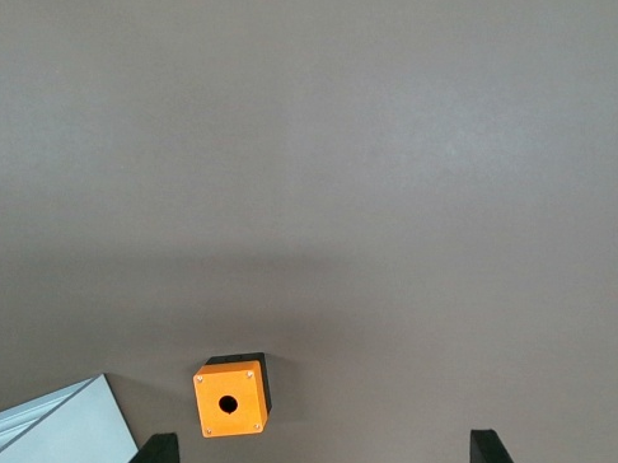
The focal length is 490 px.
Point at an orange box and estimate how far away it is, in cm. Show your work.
Position in the image: (232, 387)
Edge pixels: (197, 400), (269, 390)
Span in pixels = sqrt((269 - 197)^2 + (400 - 390)^2) = 73 px
Real span: about 8.5 cm
Distance from the camera = focal length * real span / span in pixels = 490 * 8.5 / 73 = 57.1 cm
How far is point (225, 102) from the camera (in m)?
0.578
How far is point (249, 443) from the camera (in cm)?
64.7
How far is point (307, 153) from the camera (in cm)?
58.6
